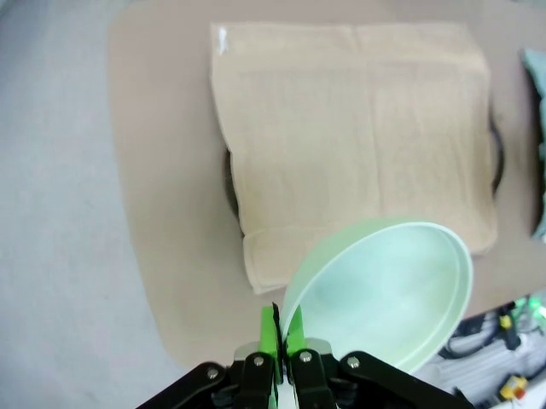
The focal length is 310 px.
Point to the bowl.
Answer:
[384,294]

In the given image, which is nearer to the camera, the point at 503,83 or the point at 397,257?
the point at 397,257

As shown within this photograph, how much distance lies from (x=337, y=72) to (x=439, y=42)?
0.20 meters

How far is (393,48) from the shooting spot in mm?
391

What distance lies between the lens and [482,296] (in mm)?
510

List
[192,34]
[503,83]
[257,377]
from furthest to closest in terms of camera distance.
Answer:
[503,83], [192,34], [257,377]

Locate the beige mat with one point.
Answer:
(358, 128)

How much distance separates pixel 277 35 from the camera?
14.76 inches

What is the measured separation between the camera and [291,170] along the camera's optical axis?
1.359ft

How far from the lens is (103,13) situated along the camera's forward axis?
34.9cm

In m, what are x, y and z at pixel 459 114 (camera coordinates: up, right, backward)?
(0.157, 0.308, -0.421)

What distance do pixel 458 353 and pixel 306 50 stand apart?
880mm

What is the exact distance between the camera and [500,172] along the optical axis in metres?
0.45

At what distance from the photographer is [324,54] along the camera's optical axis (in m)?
0.39

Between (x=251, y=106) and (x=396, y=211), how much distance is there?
261 millimetres

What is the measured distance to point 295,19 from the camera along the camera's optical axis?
1.219ft

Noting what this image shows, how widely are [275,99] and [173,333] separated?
0.39 metres

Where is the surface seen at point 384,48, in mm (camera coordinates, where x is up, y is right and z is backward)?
(239, 169, -390)
